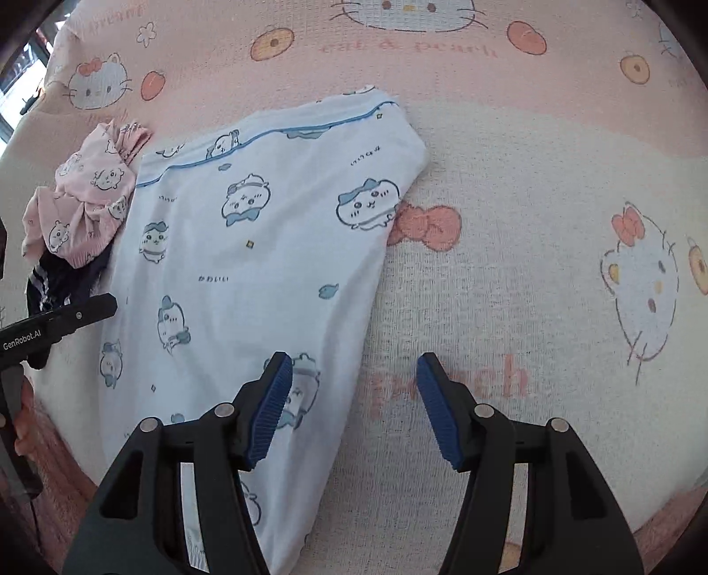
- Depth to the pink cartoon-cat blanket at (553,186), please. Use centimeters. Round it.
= 13
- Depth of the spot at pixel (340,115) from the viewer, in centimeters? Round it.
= 17
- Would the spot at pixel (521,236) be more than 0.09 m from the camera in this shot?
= yep
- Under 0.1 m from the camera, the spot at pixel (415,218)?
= nope
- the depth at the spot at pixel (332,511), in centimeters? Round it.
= 10
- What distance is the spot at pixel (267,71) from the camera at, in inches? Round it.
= 9
